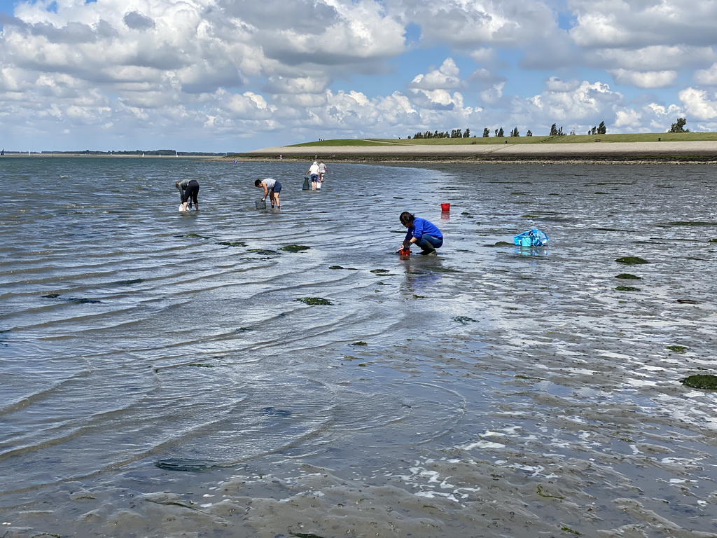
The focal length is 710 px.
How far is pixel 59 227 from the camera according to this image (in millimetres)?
24141

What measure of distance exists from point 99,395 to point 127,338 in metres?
2.67

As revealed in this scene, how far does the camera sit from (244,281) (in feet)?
49.2

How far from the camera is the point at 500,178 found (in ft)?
203

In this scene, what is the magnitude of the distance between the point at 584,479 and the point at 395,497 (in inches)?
62.3

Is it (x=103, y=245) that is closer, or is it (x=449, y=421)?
(x=449, y=421)

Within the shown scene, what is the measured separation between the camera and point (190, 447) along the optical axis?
6348mm

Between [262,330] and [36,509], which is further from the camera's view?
[262,330]

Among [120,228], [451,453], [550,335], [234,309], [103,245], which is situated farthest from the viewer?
[120,228]

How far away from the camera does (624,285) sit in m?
14.1

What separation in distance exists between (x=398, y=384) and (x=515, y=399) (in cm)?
136

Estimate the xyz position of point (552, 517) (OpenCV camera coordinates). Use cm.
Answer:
(141, 181, 514)

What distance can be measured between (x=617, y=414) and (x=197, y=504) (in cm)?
431

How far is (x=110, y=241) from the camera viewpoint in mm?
20969

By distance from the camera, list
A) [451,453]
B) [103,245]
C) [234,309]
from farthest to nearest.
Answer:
1. [103,245]
2. [234,309]
3. [451,453]

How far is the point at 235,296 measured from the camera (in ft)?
44.0

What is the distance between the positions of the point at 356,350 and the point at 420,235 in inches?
348

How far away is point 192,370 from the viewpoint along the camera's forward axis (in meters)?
8.73

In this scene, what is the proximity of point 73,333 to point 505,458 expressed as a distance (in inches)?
279

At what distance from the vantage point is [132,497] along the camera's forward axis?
539 centimetres

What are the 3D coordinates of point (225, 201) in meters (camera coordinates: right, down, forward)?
(-7.20, -3.65, 38.12)

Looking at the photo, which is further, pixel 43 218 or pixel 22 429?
pixel 43 218

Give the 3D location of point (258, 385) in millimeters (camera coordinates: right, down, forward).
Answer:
(-1160, 1346, 8156)
